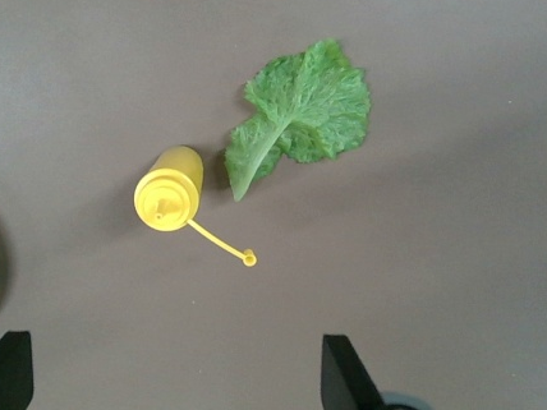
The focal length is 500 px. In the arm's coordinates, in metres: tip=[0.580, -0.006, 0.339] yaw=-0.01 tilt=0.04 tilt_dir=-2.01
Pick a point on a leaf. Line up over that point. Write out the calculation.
Leaf: at (308, 95)
Going straight down, the gripper lands at: (203, 191)
Offset right in the image ≈ 0.098 m
Offset up in the image ≈ 0.078 m
Image right, in the arm's axes = (cos(yaw), sin(yaw)) = (cos(-0.01), sin(-0.01)) = (1.000, -0.010)
Image up, in the arm's axes = (-sin(yaw), cos(yaw)) = (0.010, 1.000)
Move = offset right × image right + offset up × image up = 0.098 × (1.000, -0.010) + 0.078 × (0.010, 1.000) = (0.099, 0.077) m
Goal = tip + move = (0.580, -0.006) + (0.099, 0.077) = (0.679, 0.071) m
Distance to move = √(0.099² + 0.077²) = 0.125 m
Lined up before moving (within 0.02 m)? 0.125 ≥ 0.02, so no
